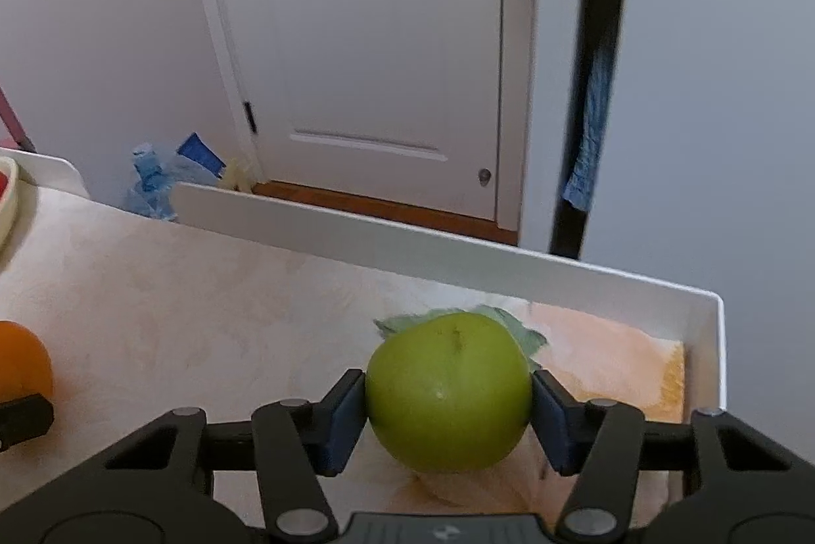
true width of the green apple: 4.3 cm
the green apple distance to camera: 11.4 cm
